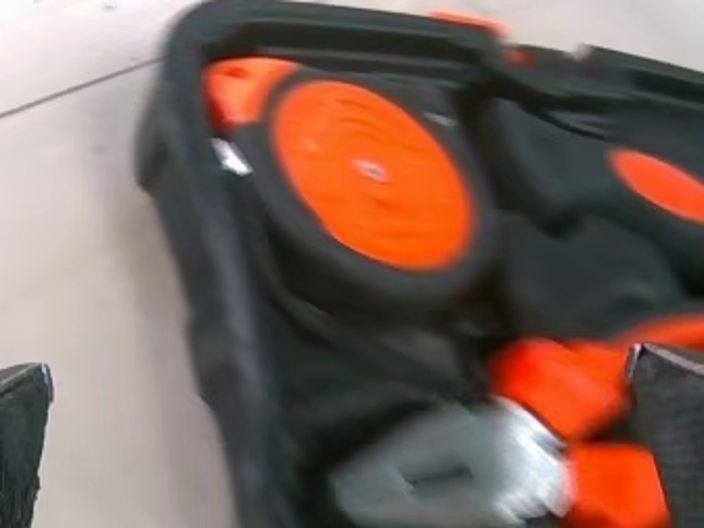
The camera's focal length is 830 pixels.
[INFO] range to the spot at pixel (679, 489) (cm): 9.0
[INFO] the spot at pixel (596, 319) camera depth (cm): 18.3
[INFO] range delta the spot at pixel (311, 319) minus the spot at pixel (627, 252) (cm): -5.1
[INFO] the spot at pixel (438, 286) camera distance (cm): 16.0
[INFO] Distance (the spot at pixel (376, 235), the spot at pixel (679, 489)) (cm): 8.1
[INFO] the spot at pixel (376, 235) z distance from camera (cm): 15.9
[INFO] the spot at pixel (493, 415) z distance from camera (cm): 15.3
